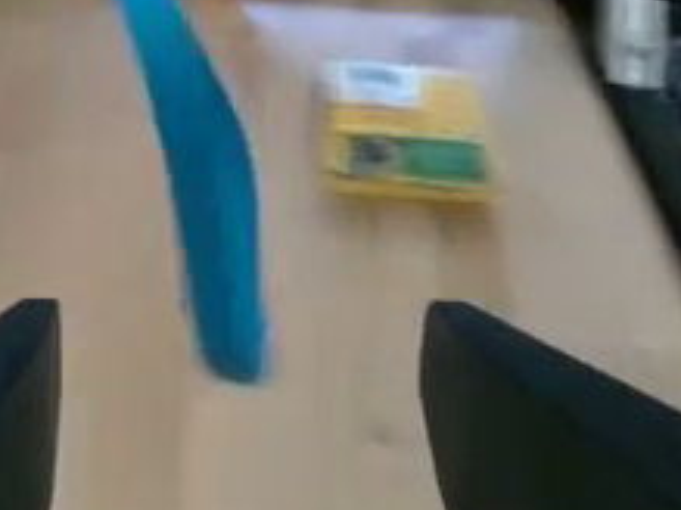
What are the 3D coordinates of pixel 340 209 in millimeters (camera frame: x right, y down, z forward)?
(-2, -20, 441)

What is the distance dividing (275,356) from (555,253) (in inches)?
5.30

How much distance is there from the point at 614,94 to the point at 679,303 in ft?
0.516

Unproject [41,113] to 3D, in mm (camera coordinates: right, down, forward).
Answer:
(-145, -68, 471)

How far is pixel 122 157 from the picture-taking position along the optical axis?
452 millimetres

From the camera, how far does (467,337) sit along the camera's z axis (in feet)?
0.330

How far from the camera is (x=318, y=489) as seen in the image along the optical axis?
32.7 centimetres

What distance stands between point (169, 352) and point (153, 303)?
2.7 centimetres

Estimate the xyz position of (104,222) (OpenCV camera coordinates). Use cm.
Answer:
(-10.0, -1.3, 41.4)

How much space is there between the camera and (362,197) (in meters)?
0.449

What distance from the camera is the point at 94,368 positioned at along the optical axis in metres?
0.351

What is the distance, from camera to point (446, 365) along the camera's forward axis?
0.340 ft

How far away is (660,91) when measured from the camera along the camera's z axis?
55.2cm

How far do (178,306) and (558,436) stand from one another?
1.008ft

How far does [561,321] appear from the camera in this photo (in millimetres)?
405

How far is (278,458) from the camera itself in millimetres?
334

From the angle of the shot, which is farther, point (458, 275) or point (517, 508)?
point (458, 275)

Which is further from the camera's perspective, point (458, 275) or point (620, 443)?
point (458, 275)

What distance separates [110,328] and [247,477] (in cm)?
8.0

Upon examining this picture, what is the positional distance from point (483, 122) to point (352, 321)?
0.539 ft
